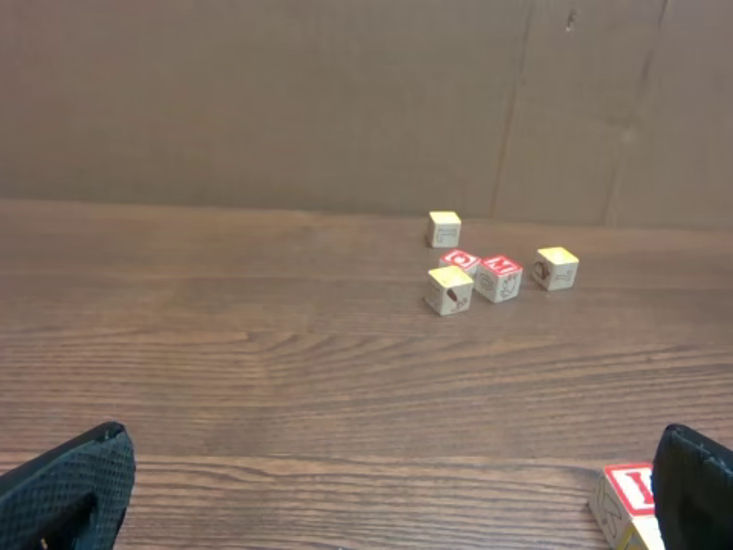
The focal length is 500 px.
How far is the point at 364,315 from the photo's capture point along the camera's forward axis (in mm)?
429

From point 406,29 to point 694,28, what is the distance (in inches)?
12.13

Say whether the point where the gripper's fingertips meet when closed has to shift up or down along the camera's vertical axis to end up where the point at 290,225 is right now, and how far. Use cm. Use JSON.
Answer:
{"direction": "up", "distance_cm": 9.2}

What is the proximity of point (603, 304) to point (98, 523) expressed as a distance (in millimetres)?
464

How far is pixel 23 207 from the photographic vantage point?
0.601 m

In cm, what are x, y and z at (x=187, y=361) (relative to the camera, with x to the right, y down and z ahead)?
(-13.1, 6.3, 36.9)

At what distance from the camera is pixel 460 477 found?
0.950 feet

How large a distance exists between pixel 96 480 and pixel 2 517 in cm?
1.6

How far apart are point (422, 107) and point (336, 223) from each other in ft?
0.545

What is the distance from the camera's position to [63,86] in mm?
573

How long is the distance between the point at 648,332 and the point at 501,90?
302 mm

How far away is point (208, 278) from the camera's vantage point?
473 mm

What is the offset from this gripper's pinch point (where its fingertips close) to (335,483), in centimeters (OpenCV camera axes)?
(-2.1, 8.5, 18.8)

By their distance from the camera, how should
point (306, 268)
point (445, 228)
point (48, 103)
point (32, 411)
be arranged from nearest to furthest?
point (32, 411)
point (306, 268)
point (445, 228)
point (48, 103)

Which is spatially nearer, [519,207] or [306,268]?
[306,268]

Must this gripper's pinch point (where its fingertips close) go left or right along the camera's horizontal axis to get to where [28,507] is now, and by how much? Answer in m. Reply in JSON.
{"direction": "left", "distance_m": 0.048}

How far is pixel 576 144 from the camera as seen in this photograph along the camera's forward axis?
1.900 feet

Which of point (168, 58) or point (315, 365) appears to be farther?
point (168, 58)

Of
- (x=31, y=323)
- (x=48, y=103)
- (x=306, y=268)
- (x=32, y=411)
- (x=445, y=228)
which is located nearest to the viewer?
(x=32, y=411)

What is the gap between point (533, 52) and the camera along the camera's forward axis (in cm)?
53.0

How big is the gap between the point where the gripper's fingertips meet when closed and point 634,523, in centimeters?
20.7

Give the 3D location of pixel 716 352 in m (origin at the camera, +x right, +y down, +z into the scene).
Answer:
(0.295, 0.065, 0.402)

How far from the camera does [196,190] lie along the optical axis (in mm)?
630

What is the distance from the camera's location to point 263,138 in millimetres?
593

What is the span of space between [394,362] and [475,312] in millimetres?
104

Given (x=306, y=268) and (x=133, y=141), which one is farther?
(x=133, y=141)

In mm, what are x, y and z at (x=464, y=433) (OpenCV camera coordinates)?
(64, 103, 319)
